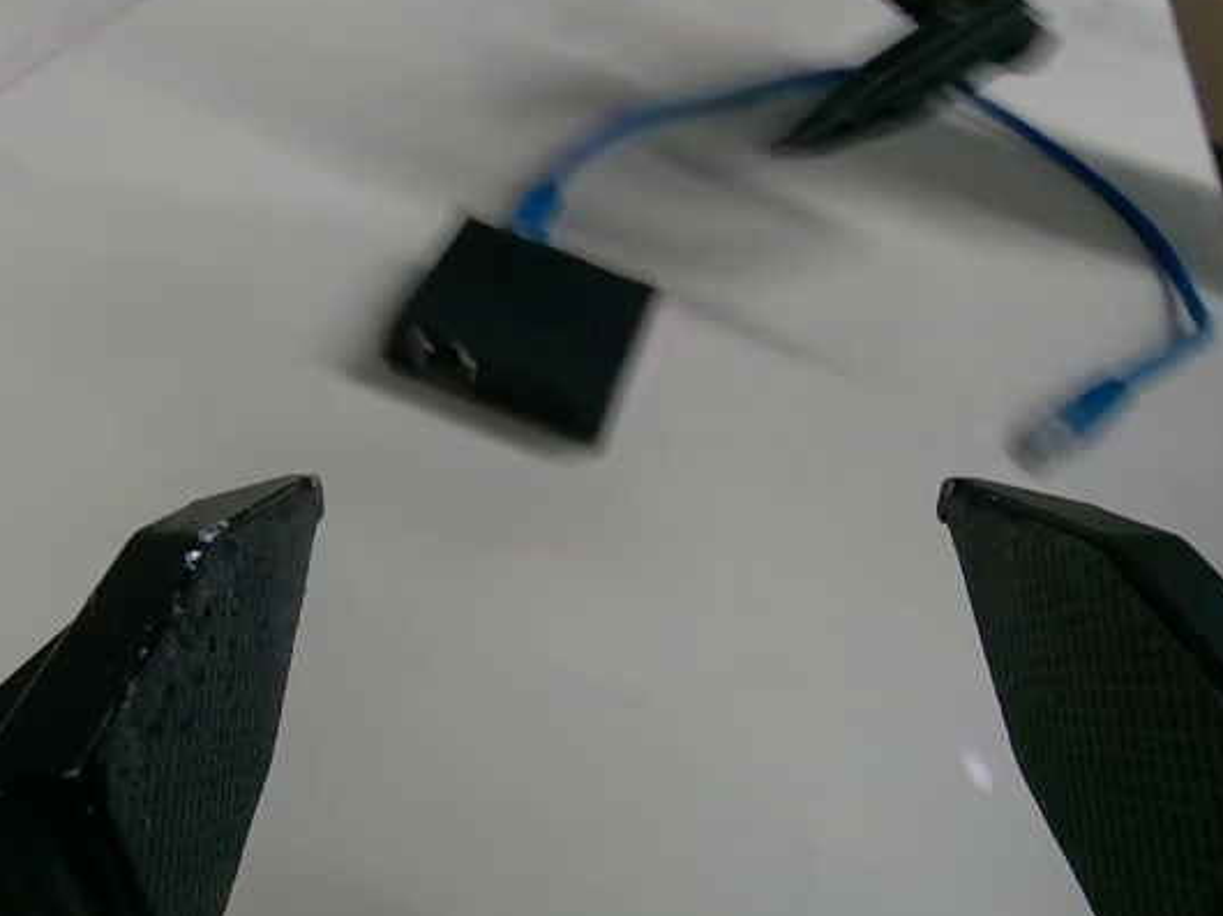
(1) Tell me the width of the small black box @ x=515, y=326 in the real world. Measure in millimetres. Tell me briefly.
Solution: My estimate is 50 mm.
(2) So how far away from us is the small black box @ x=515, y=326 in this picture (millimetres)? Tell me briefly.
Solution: Looks like 212 mm.
